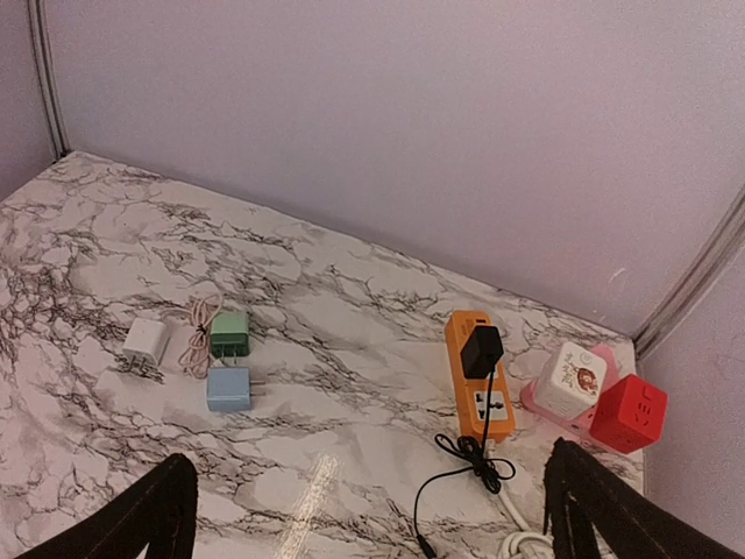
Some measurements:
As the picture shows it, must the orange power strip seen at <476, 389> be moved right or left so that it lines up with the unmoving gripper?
left
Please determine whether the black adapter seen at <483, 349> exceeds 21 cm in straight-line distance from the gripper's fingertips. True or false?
true
